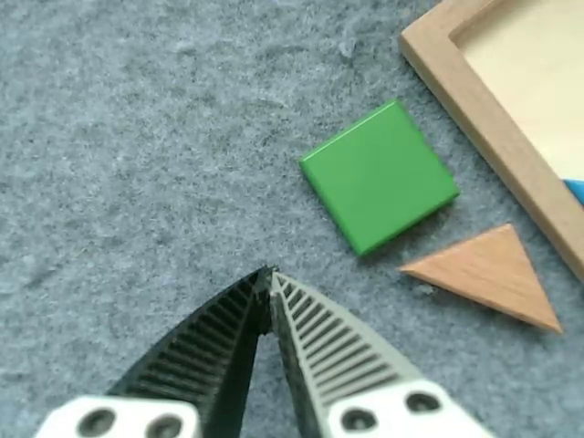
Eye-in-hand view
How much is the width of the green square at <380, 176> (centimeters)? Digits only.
3.5

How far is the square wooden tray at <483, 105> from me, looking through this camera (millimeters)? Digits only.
121

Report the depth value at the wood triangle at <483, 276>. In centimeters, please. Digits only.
11.7

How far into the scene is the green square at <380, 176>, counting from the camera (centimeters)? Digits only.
12.2

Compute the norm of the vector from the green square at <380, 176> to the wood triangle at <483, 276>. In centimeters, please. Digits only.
4.0

